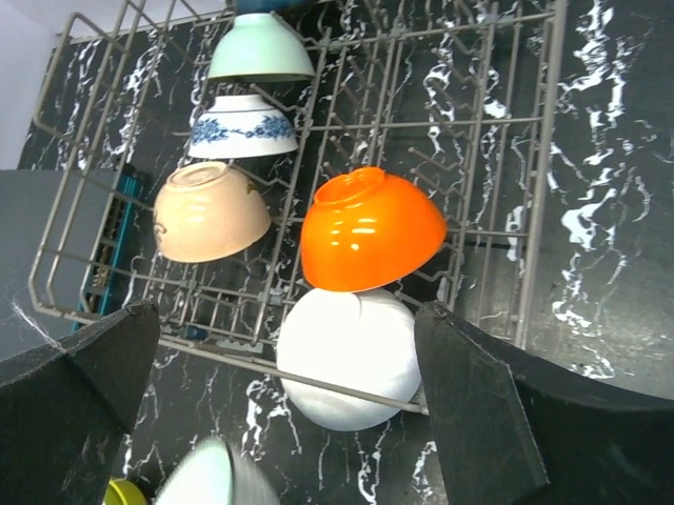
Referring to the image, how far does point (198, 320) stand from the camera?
54.2 centimetres

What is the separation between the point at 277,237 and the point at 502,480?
43.1 cm

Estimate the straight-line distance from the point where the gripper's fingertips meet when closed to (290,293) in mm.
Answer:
355

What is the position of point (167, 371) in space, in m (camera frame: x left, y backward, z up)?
(0.206, -0.541, -0.146)

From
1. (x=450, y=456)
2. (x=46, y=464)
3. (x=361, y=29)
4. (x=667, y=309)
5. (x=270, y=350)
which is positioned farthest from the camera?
(x=361, y=29)

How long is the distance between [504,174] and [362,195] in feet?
0.62

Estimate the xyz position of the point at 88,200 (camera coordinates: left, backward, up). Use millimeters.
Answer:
(341, -604, 72)

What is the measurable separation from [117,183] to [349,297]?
0.40m

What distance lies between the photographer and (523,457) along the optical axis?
78 millimetres

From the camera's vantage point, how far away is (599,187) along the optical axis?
0.41 metres

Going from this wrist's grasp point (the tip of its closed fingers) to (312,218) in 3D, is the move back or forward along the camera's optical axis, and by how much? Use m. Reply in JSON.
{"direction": "forward", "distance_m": 0.197}

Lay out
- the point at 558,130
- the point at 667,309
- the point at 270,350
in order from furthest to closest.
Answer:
the point at 270,350, the point at 558,130, the point at 667,309

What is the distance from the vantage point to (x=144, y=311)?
13.3 cm

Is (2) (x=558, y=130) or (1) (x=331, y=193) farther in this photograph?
(2) (x=558, y=130)

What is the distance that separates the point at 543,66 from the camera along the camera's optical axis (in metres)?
0.46

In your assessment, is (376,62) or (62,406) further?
(376,62)

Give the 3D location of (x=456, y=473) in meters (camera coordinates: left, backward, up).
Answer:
(-0.028, -0.110, -0.053)

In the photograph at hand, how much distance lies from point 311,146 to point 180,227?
0.20m

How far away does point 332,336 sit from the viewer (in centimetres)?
31.5

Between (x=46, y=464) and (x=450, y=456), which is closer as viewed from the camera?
(x=46, y=464)

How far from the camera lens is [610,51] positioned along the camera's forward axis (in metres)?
0.44

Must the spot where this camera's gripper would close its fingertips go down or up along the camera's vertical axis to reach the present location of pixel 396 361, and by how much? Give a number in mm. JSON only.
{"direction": "down", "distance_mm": 56}

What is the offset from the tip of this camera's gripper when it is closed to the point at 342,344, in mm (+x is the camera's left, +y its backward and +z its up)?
(-21, -162, -43)

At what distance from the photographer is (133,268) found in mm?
603

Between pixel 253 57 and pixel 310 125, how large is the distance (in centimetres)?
11.4

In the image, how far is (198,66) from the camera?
2.121 feet

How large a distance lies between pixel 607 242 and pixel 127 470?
0.57m
